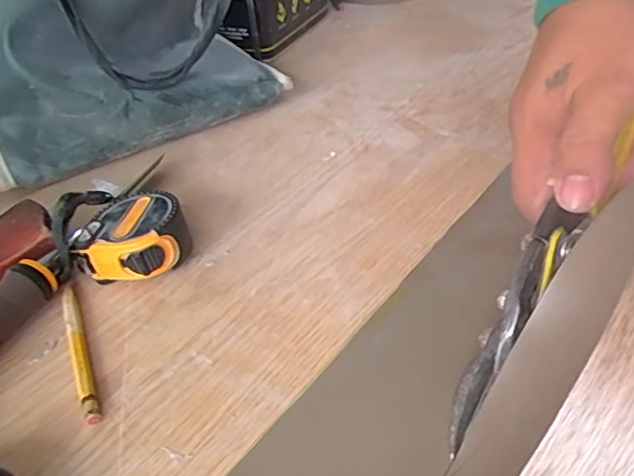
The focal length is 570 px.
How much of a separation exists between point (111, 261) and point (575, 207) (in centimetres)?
25.9

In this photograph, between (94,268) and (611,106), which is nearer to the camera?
(611,106)

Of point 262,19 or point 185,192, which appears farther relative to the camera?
point 262,19

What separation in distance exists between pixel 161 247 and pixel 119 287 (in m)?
0.041

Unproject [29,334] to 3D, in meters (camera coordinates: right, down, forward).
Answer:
(-0.168, 0.056, 0.335)

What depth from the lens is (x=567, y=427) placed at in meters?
0.154

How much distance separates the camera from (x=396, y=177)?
43.7cm

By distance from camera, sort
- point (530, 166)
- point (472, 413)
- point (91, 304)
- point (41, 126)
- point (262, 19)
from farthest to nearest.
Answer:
1. point (262, 19)
2. point (41, 126)
3. point (91, 304)
4. point (530, 166)
5. point (472, 413)

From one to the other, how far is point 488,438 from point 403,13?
1.927 feet

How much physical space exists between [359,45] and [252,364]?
1.493 feet

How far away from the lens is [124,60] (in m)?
0.477

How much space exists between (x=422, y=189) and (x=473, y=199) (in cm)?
3.8

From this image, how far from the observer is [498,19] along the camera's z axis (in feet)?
2.258

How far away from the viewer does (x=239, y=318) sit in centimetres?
33.5

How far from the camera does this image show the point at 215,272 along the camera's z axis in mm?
367

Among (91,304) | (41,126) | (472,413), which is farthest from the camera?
(41,126)

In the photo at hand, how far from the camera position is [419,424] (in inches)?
10.52

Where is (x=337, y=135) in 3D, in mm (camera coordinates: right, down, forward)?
(17, -88, 492)

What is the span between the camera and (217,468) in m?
0.262

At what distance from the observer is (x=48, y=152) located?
44.6 centimetres

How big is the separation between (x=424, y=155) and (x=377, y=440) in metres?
0.255

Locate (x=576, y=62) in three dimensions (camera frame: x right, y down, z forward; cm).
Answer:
(12.2, -8.3, 27.1)

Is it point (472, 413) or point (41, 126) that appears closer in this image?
point (472, 413)
